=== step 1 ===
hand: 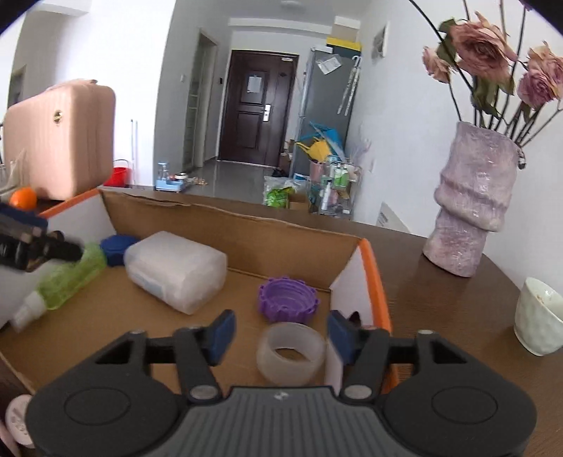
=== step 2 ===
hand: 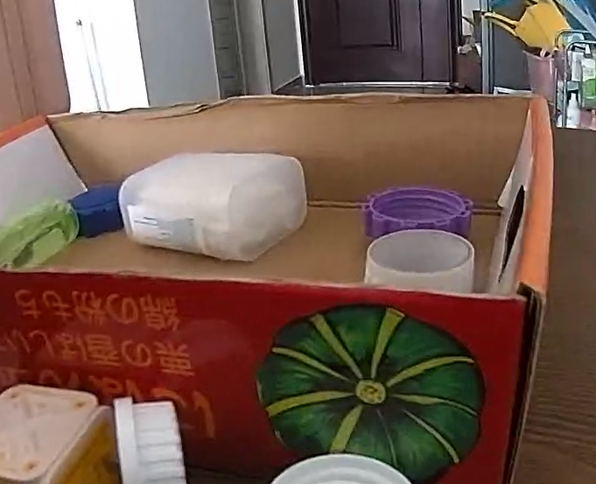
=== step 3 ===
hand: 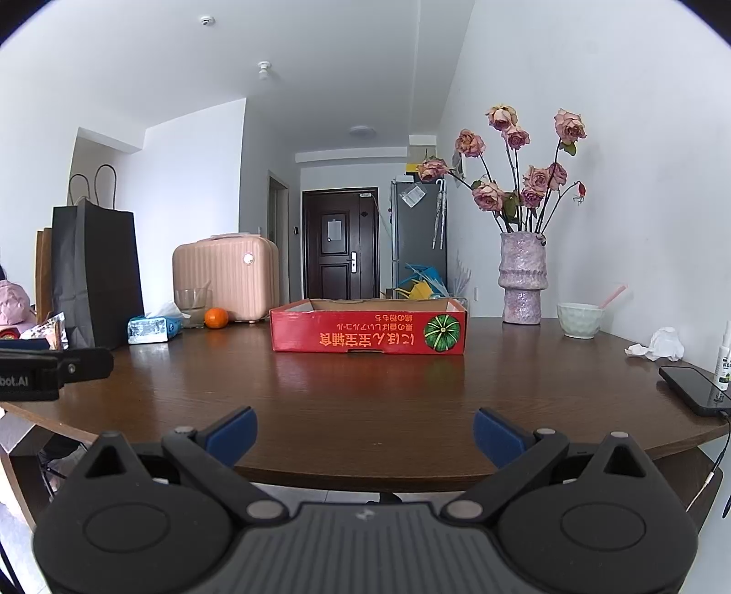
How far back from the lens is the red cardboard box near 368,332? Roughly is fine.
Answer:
21 inches
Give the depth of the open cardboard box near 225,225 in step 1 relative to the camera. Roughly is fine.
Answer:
10 inches
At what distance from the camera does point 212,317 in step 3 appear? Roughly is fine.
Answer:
32 inches
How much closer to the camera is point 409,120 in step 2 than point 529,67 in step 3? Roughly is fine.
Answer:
22 inches
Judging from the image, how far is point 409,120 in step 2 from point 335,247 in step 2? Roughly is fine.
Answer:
3 inches
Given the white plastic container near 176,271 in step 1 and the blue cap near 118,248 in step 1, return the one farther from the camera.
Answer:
the blue cap
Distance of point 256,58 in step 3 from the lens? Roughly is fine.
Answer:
80 inches
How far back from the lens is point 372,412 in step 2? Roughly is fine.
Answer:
6 inches
